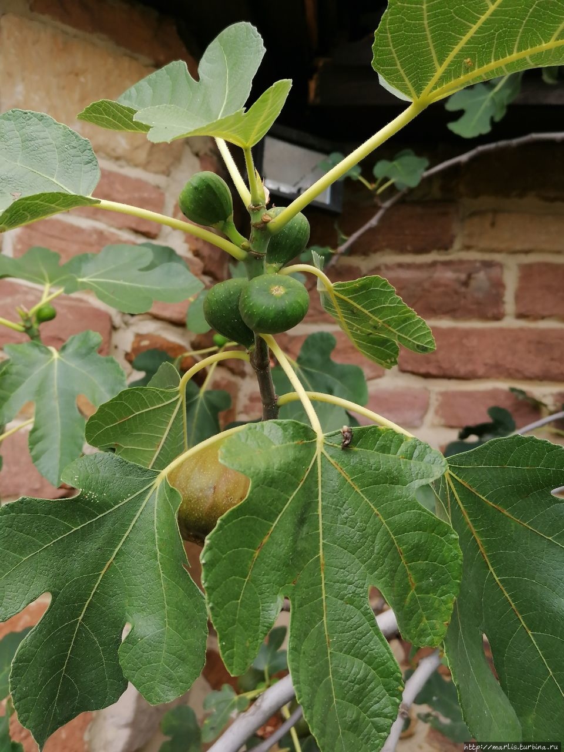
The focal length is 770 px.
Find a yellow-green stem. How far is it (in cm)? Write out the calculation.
Pixel: (345, 165)
Opposite edges: (268, 230), (420, 104)
Size in the image = sqrt((420 - 268)^2 + (230 - 104)^2) = 197 px
Real size: about 9.3 cm
Distance = focal length * real size / size in the image = 770 * 9.3 / 197 = 36.4 cm
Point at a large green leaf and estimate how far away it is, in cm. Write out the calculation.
Pixel: (200, 98)
Opposite edges: (80, 118), (289, 81)
Size in the image = sqrt((289 - 80)^2 + (118 - 81)^2) = 212 px
Real size: about 10.2 cm
Distance = focal length * real size / size in the image = 770 * 10.2 / 212 = 37.0 cm
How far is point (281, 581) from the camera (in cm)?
32.8
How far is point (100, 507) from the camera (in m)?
0.368
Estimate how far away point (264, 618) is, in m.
0.321
